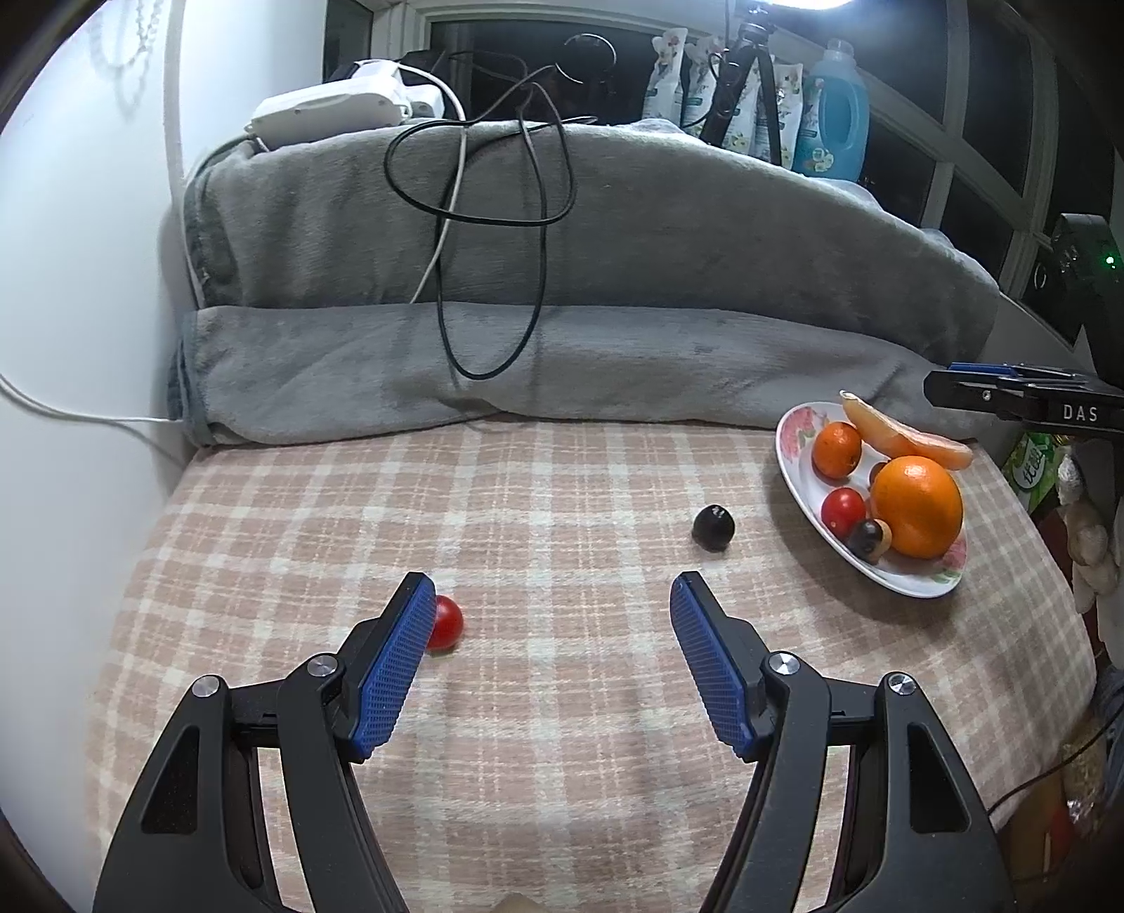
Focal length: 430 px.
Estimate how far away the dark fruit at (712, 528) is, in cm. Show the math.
Actual span ≈ 2.6 cm
Edges: (702, 548), (724, 508)
Apparent span = √((724 − 702)² + (548 − 508)²) = 46 px
Depth = focal length × actual span / apparent span = 430 × 2.6 / 46 = 24.3 cm
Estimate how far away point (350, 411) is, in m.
0.270
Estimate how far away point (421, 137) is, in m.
0.208
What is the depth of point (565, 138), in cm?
21.9
